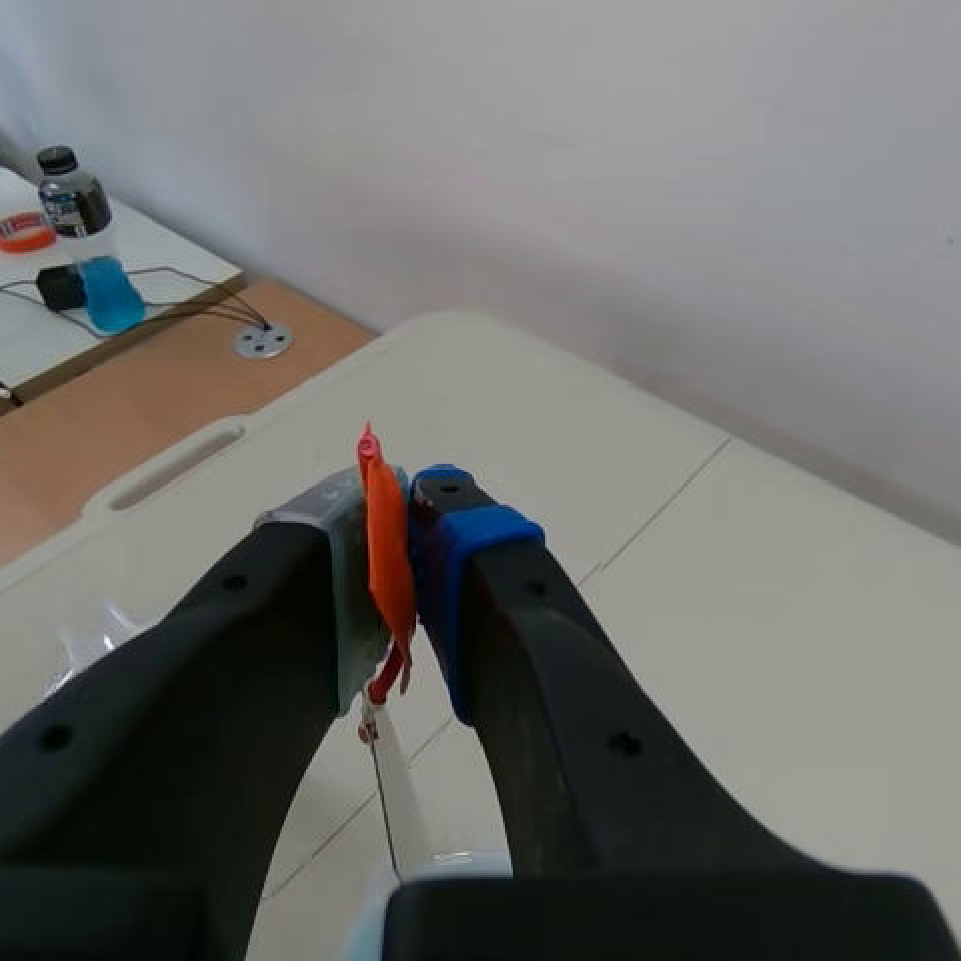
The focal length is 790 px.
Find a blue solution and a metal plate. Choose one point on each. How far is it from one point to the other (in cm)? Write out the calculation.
Blue solution: at (115, 305), depth: about 99.1 cm
Metal plate: at (257, 345), depth: about 99.0 cm
Gap across the image: about 19.0 cm
Depth gap = 99.1 - 99.0 = 0.1 cm
Total distance = sqrt(gap across the image^2 + depth gap^2) = sqrt(19.0^2 + 0.1^2) = 19.0 cm
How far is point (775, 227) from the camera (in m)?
0.58
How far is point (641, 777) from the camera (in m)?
0.06
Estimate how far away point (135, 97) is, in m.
1.07
